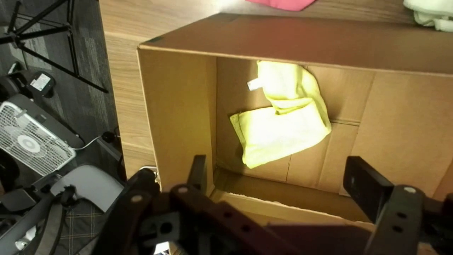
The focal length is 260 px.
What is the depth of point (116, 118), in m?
1.653
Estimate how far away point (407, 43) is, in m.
0.276
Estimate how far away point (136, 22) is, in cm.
52.6
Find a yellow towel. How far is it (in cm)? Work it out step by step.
Location: (280, 129)
Opposite edges: (231, 123), (319, 92)
Size in the image = √((319 - 231)² + (123 - 92)²) = 93 px
Real size ≈ 19.1 cm
Distance = focal length · real size / size in the image = 260 · 19.1 / 93 = 53.4 cm
